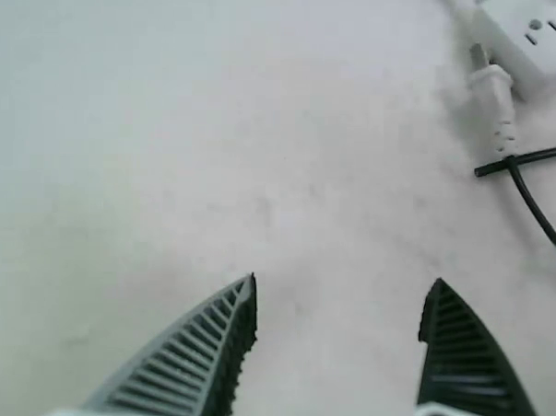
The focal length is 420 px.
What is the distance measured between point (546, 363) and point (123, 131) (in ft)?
0.754

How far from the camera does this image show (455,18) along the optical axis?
8.59 inches

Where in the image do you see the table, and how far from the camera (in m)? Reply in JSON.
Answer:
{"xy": [171, 130], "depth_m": 0.229}

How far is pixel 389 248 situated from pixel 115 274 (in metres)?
0.133

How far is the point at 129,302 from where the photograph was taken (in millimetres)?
201

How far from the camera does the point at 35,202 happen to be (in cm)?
22.9

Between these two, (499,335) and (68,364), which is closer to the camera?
(499,335)

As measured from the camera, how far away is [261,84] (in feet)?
0.747

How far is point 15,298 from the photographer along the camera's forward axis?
0.213 metres

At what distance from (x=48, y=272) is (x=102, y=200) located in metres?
0.045

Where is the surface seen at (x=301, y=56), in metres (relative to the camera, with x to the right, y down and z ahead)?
(0.013, -0.083, 0.229)

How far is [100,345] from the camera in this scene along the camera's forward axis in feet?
0.647

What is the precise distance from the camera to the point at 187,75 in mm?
238

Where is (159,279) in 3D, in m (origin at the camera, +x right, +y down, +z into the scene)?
(-0.058, 0.035, 0.203)

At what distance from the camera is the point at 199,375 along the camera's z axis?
0.087 metres

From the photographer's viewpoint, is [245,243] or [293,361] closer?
[293,361]

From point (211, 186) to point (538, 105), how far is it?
0.162 m

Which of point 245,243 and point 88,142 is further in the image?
point 88,142
